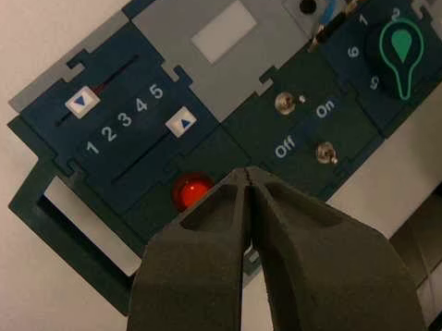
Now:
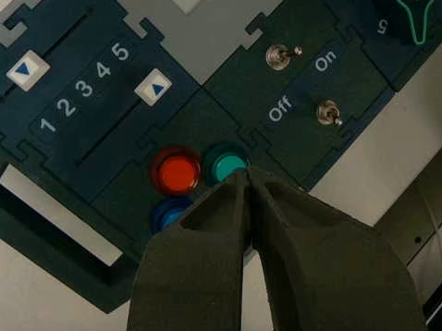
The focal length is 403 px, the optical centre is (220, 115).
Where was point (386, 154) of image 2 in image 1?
[378, 196]
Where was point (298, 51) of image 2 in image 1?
[302, 99]
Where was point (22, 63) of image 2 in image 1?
[80, 95]
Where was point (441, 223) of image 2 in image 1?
[433, 268]
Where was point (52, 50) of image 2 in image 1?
[102, 87]
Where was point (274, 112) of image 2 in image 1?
[279, 149]
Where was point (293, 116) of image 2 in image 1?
[296, 154]
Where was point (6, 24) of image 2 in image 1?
[68, 64]
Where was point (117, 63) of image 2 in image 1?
[153, 100]
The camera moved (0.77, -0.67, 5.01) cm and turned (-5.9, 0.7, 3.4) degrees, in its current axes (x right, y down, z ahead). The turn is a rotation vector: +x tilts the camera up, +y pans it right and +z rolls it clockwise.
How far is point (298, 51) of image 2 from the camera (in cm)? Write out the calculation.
In image 1: (302, 99)
Lens distortion: small
Without the rotation = (302, 99) rotated by (5.9, -0.7, -3.4) degrees = (295, 52)
Disparity in x = 295 − 298 = -3 px, too small to triangulate
Depth ≈ 27.0 cm
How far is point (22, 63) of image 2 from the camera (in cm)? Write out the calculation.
In image 1: (80, 95)
Lens distortion: small
Without the rotation = (80, 95) rotated by (5.9, -0.7, -3.4) degrees = (71, 62)
Disparity in x = 71 − 22 = 49 px
Pixels from centre = 71 − 220 = -149 px
Depth = (focal length × move right − pixels from centre × move ahead) / disparity = (403 × 0.77 − (-149) × 5.01) / 49 = (310.31 − (-746.49)) / 49 = 1056.8 / 49 = 21.6 cm
